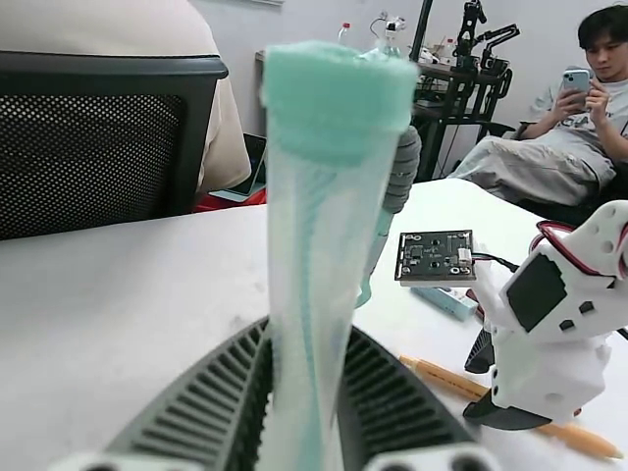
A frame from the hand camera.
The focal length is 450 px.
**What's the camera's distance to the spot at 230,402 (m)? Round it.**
0.11m

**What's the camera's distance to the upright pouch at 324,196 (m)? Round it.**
0.12m

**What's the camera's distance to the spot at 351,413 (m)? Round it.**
0.11m

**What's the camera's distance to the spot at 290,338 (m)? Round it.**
0.13m

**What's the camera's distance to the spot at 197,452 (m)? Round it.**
0.10m

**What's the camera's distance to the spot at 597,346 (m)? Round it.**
0.25m

